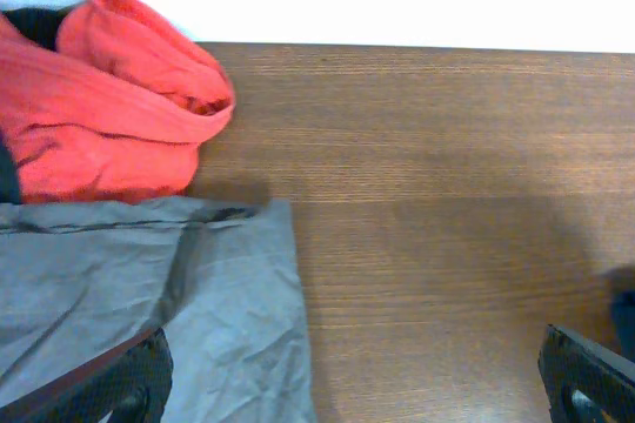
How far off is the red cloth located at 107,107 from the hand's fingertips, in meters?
Looks like 0.29 meters.
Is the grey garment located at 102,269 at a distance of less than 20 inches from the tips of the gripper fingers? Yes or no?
yes
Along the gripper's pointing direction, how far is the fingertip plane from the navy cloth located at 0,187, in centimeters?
About 18 centimeters.
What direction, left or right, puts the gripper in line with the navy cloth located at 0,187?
Hmm, left.
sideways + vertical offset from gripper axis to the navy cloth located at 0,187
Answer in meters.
To center the navy cloth located at 0,187 on the tool axis, the gripper moves 0.25 meters to the left and 0.03 meters down.
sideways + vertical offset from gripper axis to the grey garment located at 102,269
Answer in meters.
It's 0.17 meters to the left and 0.08 meters down.
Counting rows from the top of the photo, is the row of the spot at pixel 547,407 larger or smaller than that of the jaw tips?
The row number is larger for the spot at pixel 547,407.
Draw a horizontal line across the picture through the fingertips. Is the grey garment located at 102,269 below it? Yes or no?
No.
